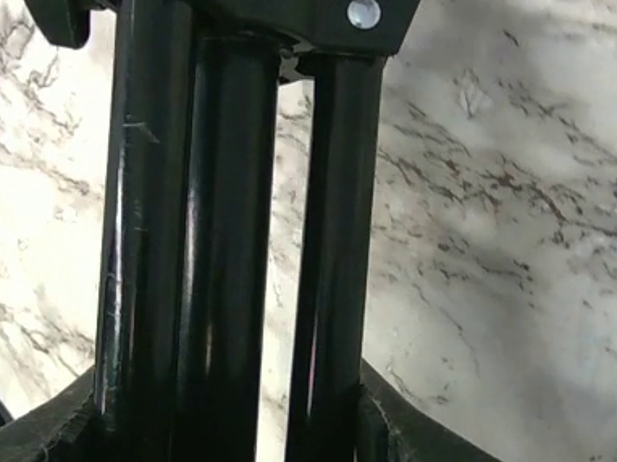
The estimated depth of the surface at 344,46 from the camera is 11.2 centimetres.
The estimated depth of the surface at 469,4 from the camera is 16.1 centimetres.
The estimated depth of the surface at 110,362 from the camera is 9.0 centimetres.
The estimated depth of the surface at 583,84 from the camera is 14.6 centimetres.
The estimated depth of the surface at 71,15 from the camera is 10.9 centimetres.
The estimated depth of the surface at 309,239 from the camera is 11.2 centimetres.
